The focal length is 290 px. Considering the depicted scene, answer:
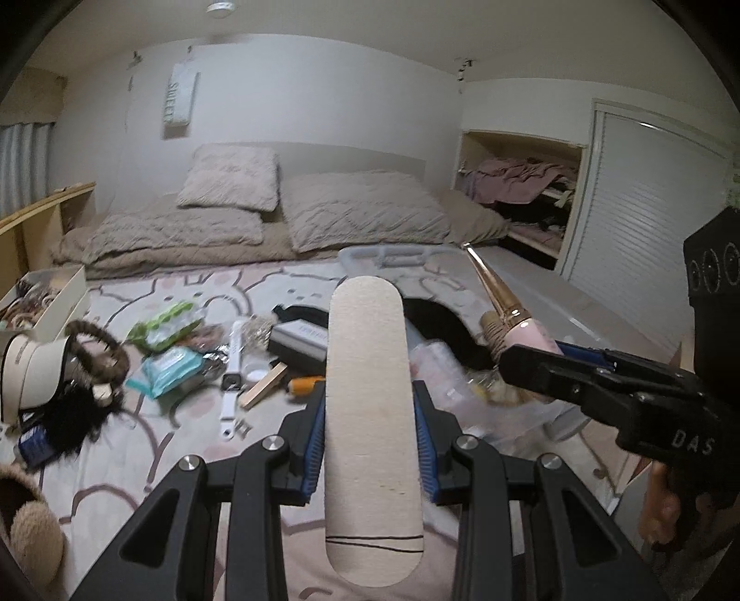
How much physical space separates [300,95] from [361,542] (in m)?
1.406

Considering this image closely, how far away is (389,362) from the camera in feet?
0.377

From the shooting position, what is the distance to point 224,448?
321 mm

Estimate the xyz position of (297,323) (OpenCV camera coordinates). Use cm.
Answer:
(-12.4, 1.2, 50.1)

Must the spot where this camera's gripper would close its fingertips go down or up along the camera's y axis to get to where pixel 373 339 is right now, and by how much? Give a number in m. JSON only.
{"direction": "up", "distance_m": 0.025}

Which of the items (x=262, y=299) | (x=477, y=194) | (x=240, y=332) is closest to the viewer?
(x=240, y=332)

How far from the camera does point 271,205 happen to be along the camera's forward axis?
96.0cm

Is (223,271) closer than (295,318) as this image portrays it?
No

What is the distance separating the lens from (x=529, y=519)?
5.5cm

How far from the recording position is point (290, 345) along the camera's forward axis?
0.446m

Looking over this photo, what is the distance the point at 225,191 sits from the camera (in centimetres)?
85.9

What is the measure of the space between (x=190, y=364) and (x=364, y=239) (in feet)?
2.506

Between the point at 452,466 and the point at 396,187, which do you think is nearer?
the point at 452,466

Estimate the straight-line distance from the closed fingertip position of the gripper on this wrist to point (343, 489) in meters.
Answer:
0.053

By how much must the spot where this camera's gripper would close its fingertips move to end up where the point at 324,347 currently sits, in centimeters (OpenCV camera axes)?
(-6.5, 1.2, 30.7)

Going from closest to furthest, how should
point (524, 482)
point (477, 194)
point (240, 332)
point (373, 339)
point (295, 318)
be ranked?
1. point (524, 482)
2. point (373, 339)
3. point (240, 332)
4. point (295, 318)
5. point (477, 194)

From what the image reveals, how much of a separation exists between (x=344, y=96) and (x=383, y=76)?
0.773 ft

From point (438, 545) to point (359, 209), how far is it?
1017 millimetres

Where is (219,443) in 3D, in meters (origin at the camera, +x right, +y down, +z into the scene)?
(-0.201, 0.172, 0.326)

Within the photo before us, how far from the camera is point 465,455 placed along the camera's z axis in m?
0.070

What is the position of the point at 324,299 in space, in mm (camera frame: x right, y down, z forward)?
(-105, -45, 705)

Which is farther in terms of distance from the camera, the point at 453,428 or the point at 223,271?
the point at 223,271

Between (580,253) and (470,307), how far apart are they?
72.2 centimetres

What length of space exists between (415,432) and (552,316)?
0.350 metres

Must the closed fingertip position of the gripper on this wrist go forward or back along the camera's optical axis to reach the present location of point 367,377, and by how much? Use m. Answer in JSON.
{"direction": "back", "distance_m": 0.020}

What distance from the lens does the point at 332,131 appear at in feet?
3.658

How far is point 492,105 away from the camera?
1107 millimetres
